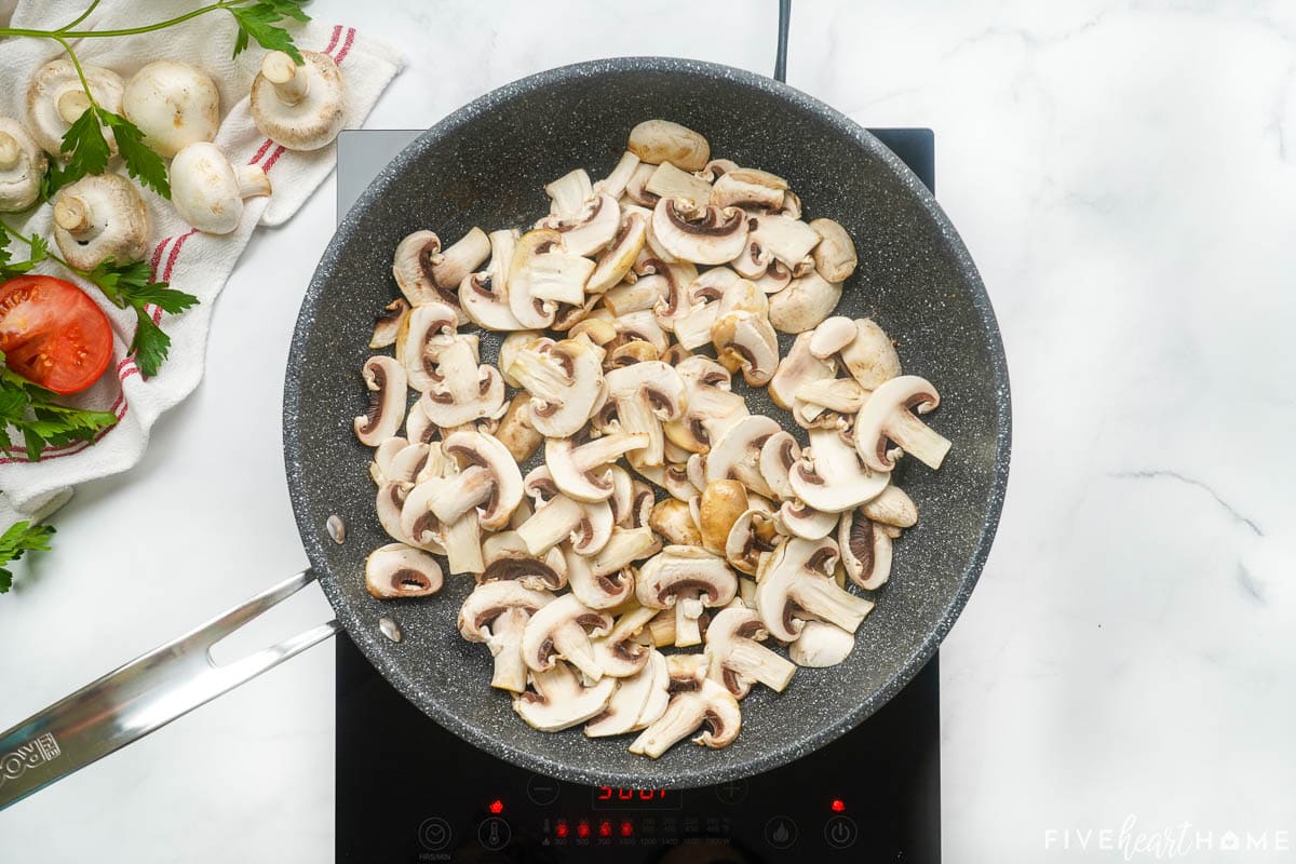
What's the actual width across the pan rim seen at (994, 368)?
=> 30.6 cm
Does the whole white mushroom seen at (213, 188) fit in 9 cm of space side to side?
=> yep
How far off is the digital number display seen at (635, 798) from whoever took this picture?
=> 66.3 cm
